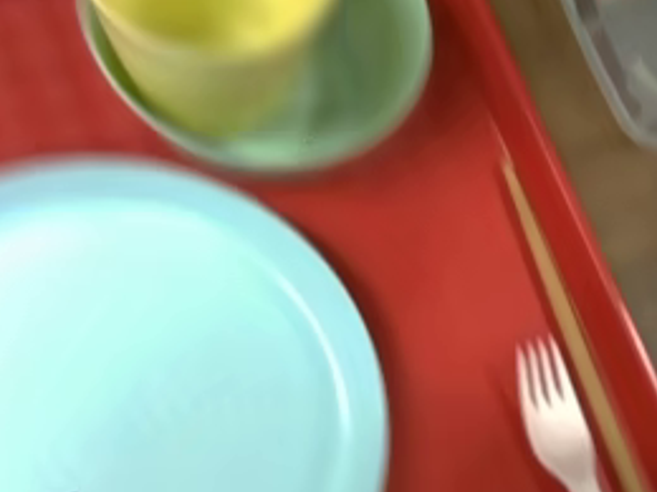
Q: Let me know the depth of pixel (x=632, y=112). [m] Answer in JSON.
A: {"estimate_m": 0.365}
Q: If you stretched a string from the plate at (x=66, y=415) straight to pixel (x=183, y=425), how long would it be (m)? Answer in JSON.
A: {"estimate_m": 0.037}
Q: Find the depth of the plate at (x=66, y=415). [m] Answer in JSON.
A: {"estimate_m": 0.303}
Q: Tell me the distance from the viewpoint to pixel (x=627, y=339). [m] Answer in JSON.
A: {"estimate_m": 0.324}
